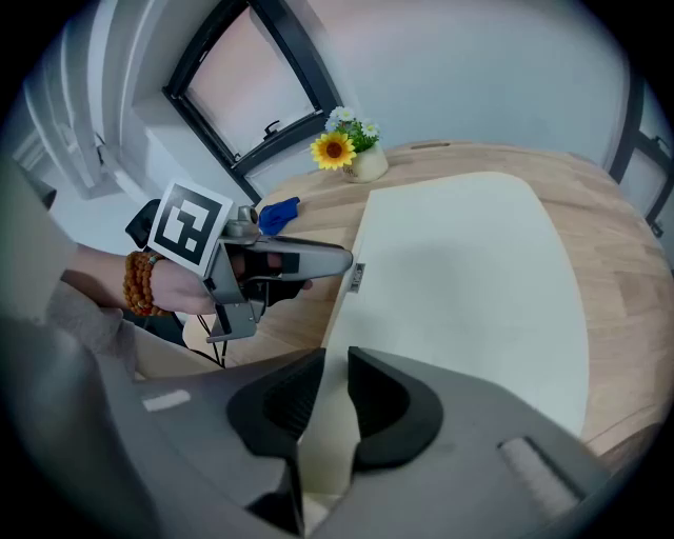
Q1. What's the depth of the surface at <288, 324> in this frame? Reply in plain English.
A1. The depth of the surface at <288, 324> is 0.247 metres.

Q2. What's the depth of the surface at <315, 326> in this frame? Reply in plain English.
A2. The depth of the surface at <315, 326> is 0.225 metres.

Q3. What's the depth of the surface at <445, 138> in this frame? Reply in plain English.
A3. The depth of the surface at <445, 138> is 0.545 metres.

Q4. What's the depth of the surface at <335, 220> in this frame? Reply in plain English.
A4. The depth of the surface at <335, 220> is 0.339 metres.

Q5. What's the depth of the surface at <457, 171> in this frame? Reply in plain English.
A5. The depth of the surface at <457, 171> is 0.273 metres.

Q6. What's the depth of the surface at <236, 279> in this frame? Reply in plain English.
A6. The depth of the surface at <236, 279> is 0.115 metres.

